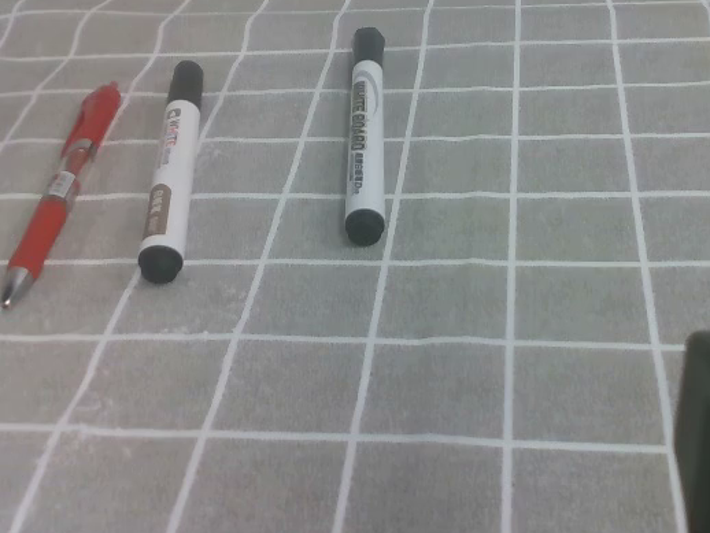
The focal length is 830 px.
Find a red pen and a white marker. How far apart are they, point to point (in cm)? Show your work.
Red pen: pixel (56, 192), depth ≈ 34.6 cm
White marker: pixel (169, 170), depth ≈ 34.2 cm
Difference in the image plane ≈ 4.8 cm
Depth difference = 34.6 − 34.2 = 0.4 cm
Total distance = √(difference in the image plane² + depth difference²) = √(4.8² + 0.4²) = 4.8 cm
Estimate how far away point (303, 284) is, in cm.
30.6
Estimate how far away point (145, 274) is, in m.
0.309
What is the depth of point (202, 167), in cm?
36.4
